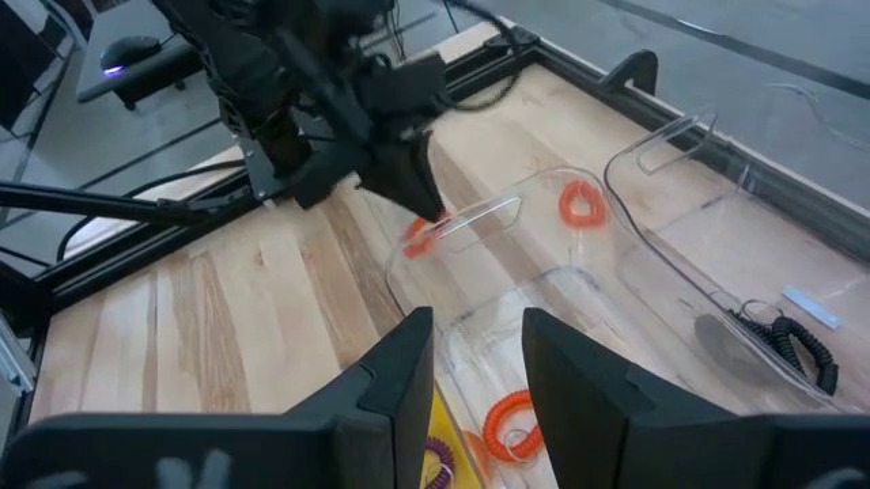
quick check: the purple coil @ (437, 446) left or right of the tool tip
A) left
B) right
A
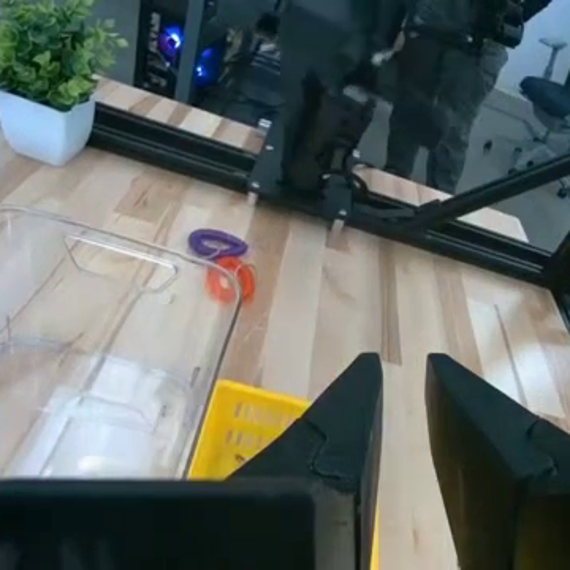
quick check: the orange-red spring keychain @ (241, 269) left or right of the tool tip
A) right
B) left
B
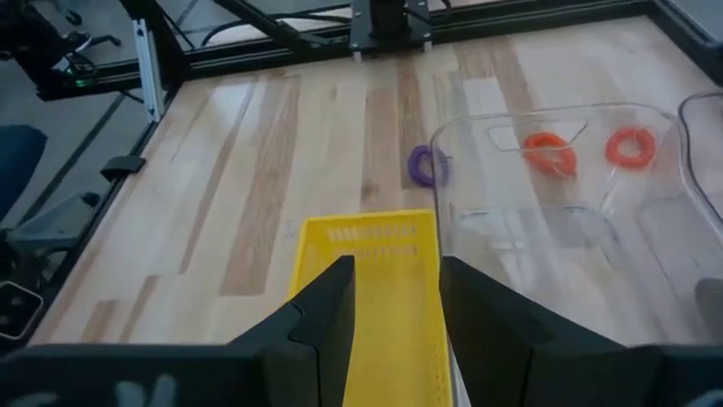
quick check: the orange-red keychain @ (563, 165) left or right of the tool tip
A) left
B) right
B
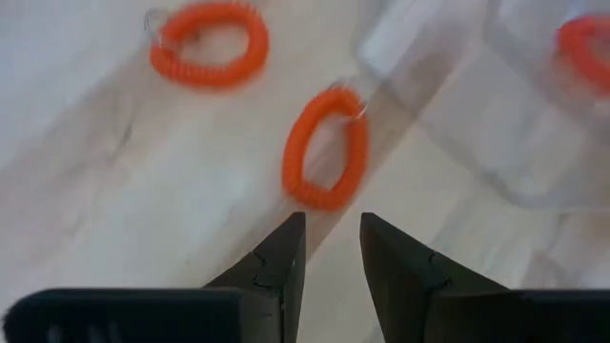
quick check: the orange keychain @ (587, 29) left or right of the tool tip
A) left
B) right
B
